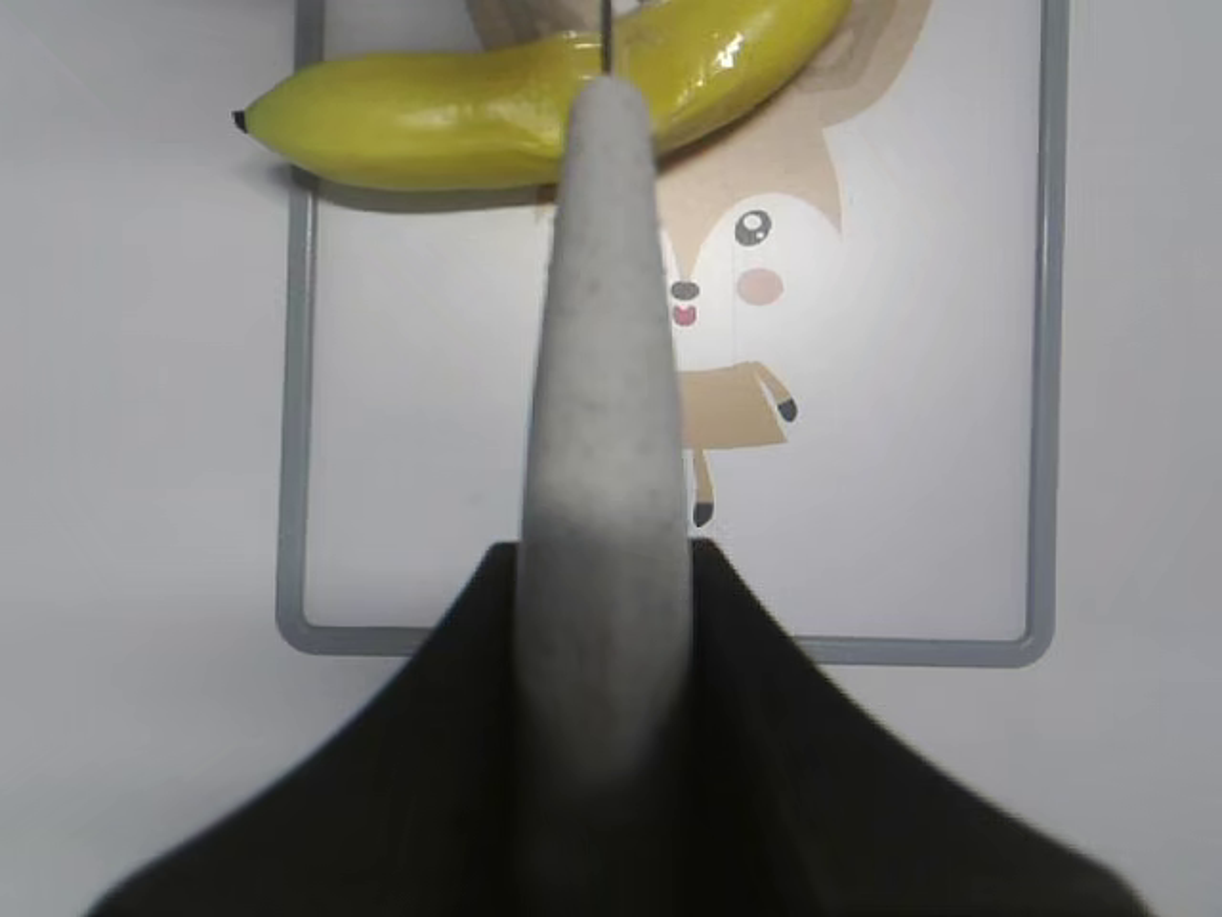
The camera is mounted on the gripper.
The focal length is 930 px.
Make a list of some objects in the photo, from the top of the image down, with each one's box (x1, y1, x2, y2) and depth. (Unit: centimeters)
white cartoon tray: [277, 0, 1067, 667]; 26.8 cm
yellow toy banana: [235, 0, 850, 191]; 24.1 cm

